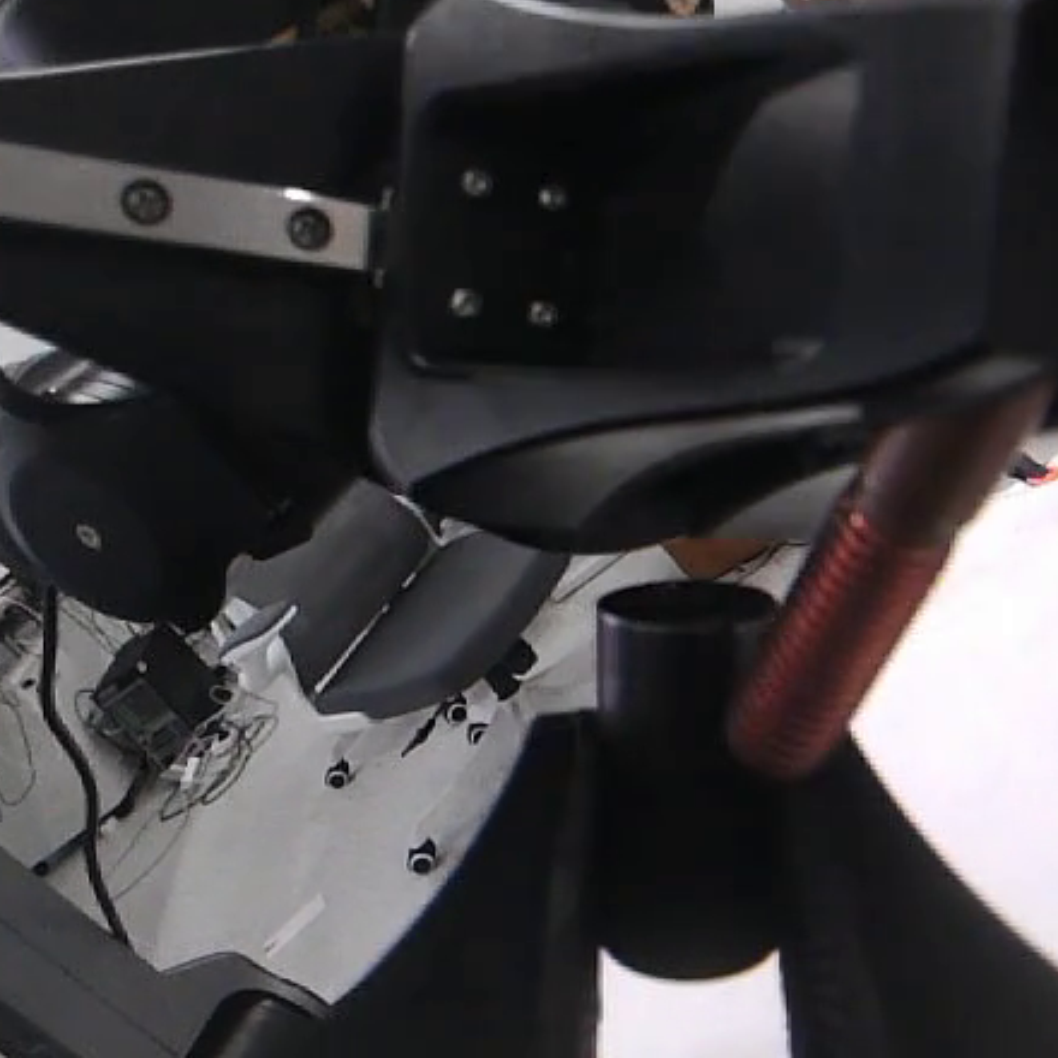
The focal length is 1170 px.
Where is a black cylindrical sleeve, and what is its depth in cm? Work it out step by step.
Pixel: (679, 657)
Endpoints: (684, 583), (687, 979)
Apparent size = sqrt((687 - 684)^2 + (979 - 583)^2) = 396 px
Physical size: about 3.4 cm
Depth = focal length * physical size / apparent size = 1170 * 3.4 / 396 = 10.0 cm
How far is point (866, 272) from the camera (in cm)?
8.7
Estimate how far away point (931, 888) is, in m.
0.08
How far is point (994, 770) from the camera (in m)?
0.57
